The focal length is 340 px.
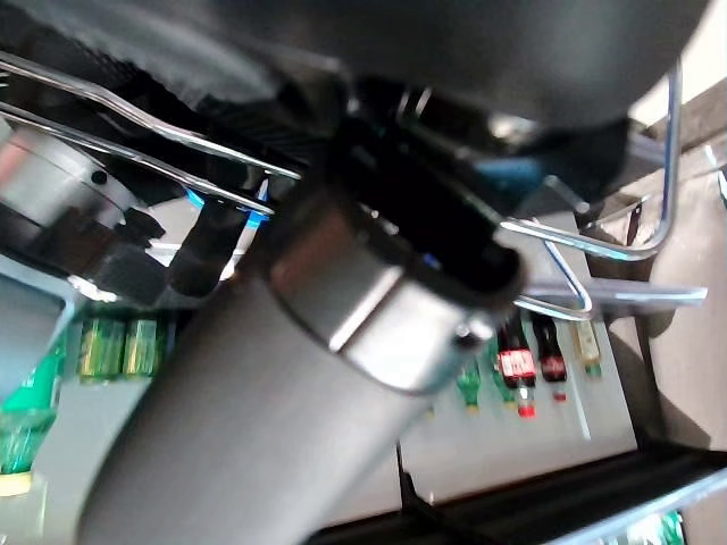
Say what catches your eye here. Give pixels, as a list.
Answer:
- thin wire handle (593,244)

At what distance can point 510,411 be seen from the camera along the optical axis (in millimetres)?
841
